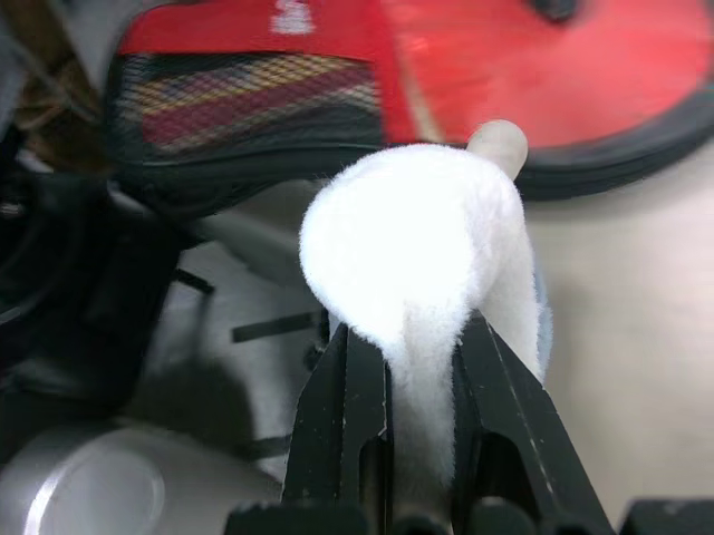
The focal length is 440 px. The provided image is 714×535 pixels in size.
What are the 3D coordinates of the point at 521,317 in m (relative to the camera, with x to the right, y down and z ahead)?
(0.036, 0.010, 0.092)

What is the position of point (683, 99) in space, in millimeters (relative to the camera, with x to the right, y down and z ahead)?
(138, -71, 179)

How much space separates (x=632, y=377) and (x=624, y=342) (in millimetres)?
13

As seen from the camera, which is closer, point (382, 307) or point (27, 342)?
point (382, 307)

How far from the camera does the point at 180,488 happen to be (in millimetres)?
244

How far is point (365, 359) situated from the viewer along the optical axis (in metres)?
0.068

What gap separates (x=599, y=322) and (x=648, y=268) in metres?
0.034

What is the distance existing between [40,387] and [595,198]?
29.8 centimetres

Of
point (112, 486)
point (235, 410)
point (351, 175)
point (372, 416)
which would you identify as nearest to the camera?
point (372, 416)

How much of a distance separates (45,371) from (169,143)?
0.152m

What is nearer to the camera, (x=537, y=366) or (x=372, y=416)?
(x=372, y=416)

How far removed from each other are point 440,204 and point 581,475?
0.149ft

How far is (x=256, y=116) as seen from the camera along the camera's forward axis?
179 mm

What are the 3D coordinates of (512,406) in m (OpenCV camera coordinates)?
(0.023, 0.020, 0.063)

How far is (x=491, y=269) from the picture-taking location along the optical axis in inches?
3.13

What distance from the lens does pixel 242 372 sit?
2.798 ft

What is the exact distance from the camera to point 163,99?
0.188 meters

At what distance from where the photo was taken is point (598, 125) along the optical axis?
0.179 meters

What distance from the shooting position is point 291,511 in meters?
0.050

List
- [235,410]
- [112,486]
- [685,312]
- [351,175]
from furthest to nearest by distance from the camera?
[235,410] → [112,486] → [685,312] → [351,175]

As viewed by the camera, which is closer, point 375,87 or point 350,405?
point 350,405

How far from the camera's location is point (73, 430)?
0.759 ft

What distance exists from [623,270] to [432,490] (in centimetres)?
14.9
